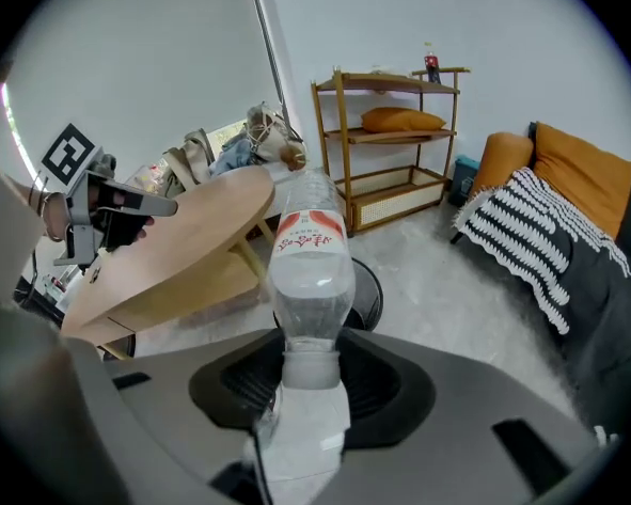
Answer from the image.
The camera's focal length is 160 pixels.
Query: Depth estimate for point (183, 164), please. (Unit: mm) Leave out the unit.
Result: 527
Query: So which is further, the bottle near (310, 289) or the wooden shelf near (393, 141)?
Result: wooden shelf
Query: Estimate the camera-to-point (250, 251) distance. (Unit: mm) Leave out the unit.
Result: 313
